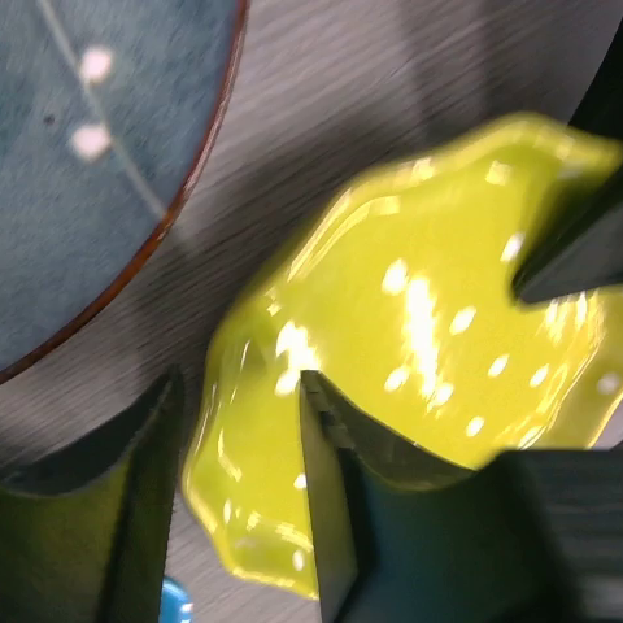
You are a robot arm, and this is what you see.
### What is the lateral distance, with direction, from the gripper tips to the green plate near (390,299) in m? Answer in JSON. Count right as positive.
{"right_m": 0.049}

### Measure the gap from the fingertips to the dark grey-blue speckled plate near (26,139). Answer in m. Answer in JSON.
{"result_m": 0.083}

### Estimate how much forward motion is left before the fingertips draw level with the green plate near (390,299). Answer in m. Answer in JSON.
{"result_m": 0.034}

